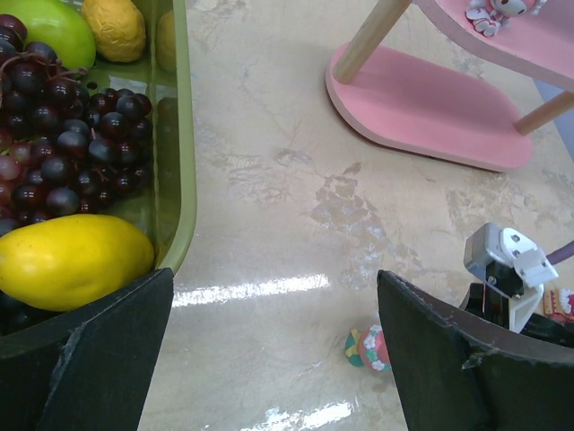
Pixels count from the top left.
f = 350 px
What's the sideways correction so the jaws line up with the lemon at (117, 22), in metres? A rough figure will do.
left 0.15 m
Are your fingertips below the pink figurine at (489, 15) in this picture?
yes
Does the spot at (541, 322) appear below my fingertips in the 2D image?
yes
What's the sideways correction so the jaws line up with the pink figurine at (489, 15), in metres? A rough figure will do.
right 0.19 m
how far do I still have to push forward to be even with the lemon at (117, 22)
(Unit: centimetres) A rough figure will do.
about 27 cm
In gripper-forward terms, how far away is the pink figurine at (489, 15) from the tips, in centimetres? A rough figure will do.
about 27 cm
